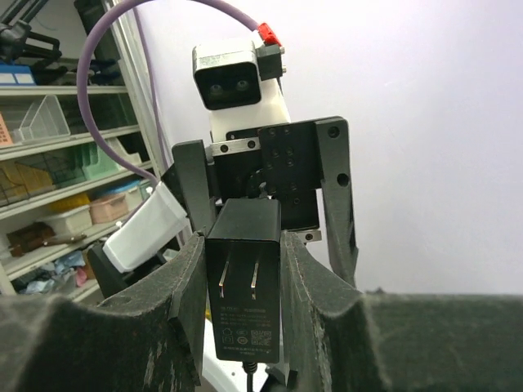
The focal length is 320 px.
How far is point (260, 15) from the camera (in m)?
0.58
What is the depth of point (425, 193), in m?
0.56
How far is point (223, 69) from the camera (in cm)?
20.3
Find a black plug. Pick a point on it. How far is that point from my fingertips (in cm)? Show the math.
Where the fingertips would meet: at (251, 240), depth: about 14.9 cm
Black plug: at (242, 242), depth: about 13.1 cm
Forward = object depth - fingertip depth = 13.1 - 14.9 = -1.8 cm
Right of the fingertips: about -0.3 cm
Down from the fingertips: about -0.1 cm
Straight-line distance = sqrt(forward^2 + right^2 + down^2) = sqrt((-1.8)^2 + (-0.3)^2 + (-0.1)^2) = 1.8 cm
